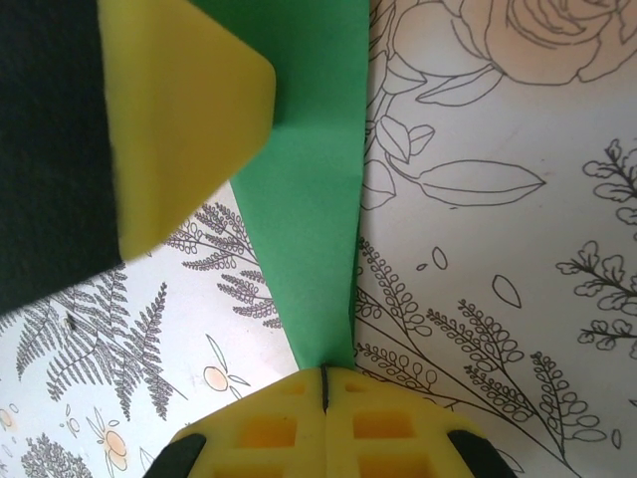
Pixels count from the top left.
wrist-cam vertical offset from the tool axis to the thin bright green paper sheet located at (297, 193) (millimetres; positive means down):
-46
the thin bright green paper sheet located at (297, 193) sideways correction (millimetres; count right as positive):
-6
